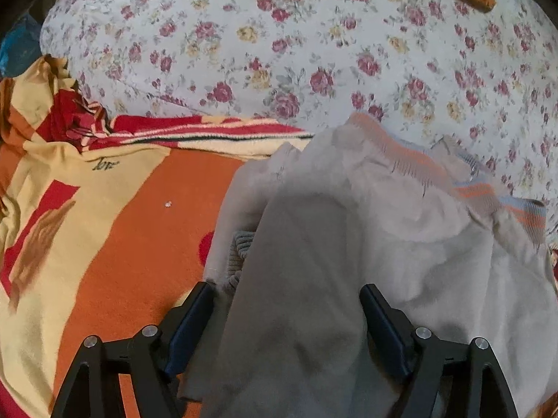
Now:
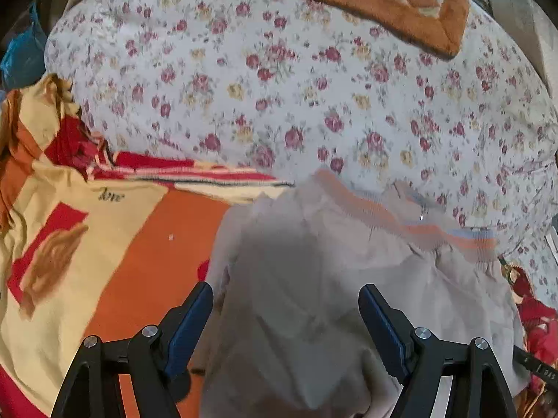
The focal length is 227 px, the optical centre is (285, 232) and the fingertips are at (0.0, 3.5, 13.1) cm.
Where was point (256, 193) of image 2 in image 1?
[276, 147]
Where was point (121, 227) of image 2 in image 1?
[112, 197]
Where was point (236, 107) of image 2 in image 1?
[248, 51]
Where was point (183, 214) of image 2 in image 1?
[185, 176]
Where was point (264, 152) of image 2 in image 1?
[285, 99]
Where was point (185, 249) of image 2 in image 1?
[184, 218]
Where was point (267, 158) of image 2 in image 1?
[289, 107]
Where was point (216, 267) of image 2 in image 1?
[222, 241]
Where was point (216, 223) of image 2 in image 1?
[224, 184]
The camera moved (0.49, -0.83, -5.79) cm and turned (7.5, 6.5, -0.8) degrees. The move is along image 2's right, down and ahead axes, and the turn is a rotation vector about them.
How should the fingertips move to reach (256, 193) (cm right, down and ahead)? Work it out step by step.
Same point in image 1: (276, 147)
Lens distortion: too large to triangulate
Depth: about 28.8 cm
Right of the camera = (x - centre x) * depth / focal length = (256 - 285) * 28.8 / 227 = -3.7 cm
Down from the camera = (y - centre y) * depth / focal length = (193 - 232) * 28.8 / 227 = -4.9 cm
Offset = (right, down, depth) - fingertips = (-3.7, -4.9, 28.8) - (0.0, 3.5, 13.1) = (-3.7, -8.4, 15.7) cm
Between the fingers? no
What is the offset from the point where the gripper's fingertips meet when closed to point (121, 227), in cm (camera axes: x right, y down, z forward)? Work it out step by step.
Same point in image 1: (112, 197)
Lens distortion: too large to triangulate
Depth: about 20.2 cm
Right of the camera: about -17.9 cm
Down from the camera: about -0.5 cm
Offset = (right, down, depth) - fingertips = (-17.9, -0.5, 20.2) - (0.0, 3.5, 13.1) = (-17.9, -4.0, 7.1) cm
Between the fingers? no
